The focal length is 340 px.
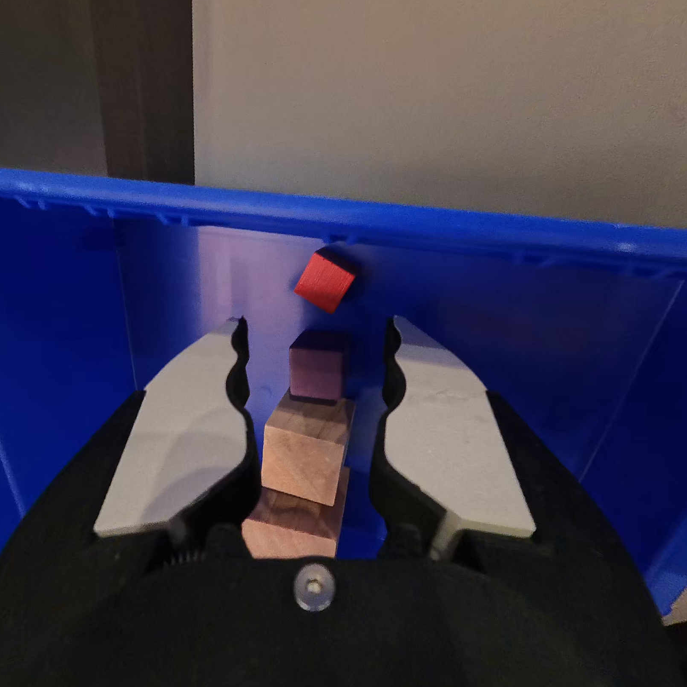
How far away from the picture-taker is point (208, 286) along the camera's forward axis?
0.179 meters

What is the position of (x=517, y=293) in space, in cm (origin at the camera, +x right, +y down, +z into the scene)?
(7.6, -2.2, 16.0)

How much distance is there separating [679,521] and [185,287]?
0.775 feet

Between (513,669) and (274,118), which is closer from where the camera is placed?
(513,669)

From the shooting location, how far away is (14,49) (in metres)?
0.151

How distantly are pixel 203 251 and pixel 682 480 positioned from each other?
0.737ft

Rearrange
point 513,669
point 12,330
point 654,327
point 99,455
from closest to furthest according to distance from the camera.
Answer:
point 513,669 < point 99,455 < point 12,330 < point 654,327

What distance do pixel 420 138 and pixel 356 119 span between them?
0.092 ft

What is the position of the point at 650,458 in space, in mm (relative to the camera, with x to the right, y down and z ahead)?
(126, 48, 153)

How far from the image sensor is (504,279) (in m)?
0.159

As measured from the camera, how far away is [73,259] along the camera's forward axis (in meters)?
0.154

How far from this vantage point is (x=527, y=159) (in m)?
0.144

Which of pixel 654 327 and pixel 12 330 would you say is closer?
pixel 12 330

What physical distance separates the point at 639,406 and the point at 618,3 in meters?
0.152

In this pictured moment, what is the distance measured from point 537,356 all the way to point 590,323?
2.5 cm

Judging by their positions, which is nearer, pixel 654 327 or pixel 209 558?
pixel 209 558

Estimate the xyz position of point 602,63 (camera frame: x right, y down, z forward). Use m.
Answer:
(0.091, -0.099, 0.131)

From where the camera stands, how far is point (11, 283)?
12.9cm

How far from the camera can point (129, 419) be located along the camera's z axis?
77 millimetres

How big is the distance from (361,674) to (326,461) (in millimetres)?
119

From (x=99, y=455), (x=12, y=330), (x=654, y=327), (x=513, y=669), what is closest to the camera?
(x=513, y=669)

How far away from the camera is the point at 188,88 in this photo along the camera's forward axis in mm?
149

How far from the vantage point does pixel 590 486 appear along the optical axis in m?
0.183
